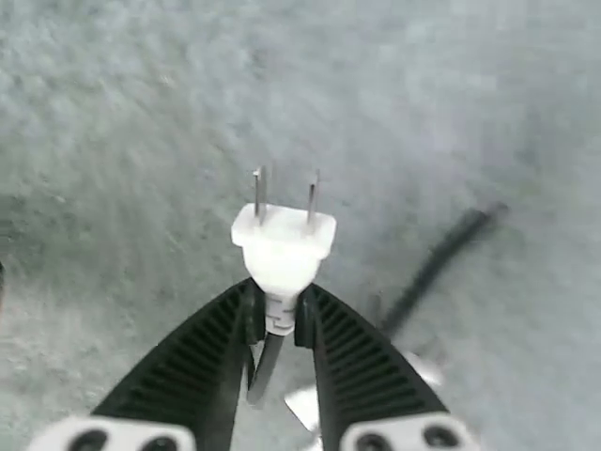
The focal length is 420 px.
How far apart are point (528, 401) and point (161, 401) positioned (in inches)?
11.87

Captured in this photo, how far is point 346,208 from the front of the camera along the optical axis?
21.9 centimetres

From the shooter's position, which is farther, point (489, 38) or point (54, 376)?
point (54, 376)

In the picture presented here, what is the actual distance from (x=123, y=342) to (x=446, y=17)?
0.766 feet

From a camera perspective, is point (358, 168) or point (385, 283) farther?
point (385, 283)

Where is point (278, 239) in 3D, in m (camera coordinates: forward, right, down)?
(0.109, -0.008, 0.003)

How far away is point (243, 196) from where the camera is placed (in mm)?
210

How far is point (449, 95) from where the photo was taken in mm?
197

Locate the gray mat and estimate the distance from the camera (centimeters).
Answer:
(142, 94), 18.4 centimeters

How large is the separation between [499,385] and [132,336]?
0.788 ft

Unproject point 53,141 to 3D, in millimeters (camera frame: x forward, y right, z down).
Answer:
(189, -114, -38)

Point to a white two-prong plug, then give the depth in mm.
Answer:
(283,240), 109 mm

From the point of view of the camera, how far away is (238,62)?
0.18 m

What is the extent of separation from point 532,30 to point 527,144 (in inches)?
2.08

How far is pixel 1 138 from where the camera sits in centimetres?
18.7

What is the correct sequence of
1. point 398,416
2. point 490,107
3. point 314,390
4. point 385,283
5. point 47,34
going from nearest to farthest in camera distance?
point 398,416 < point 47,34 < point 490,107 < point 385,283 < point 314,390

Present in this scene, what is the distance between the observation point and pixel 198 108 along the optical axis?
0.19m

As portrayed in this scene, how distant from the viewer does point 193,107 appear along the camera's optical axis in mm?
188

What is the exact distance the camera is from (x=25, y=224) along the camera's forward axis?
205 millimetres
